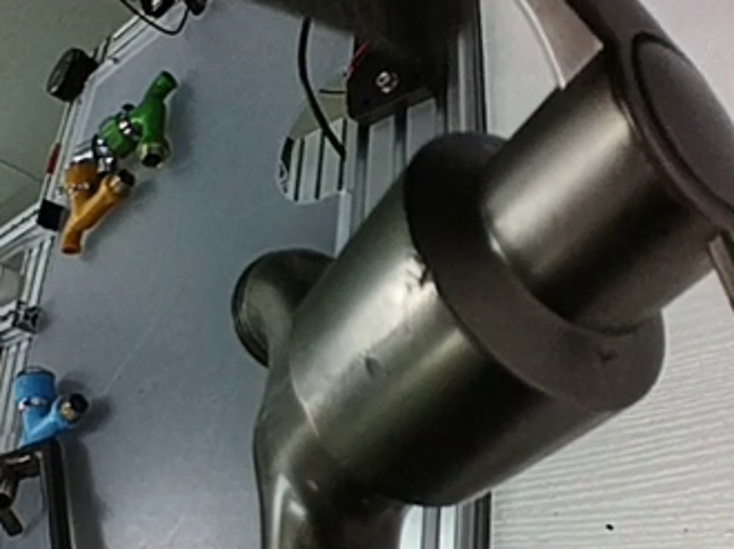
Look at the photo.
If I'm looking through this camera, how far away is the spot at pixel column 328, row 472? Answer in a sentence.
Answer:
The depth is 8.4 cm.
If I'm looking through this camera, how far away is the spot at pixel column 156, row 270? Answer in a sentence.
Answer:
The depth is 59.0 cm.
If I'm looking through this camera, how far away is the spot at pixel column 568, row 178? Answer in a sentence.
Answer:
The depth is 6.7 cm.
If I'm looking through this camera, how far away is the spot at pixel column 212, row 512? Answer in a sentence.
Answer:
The depth is 44.7 cm.
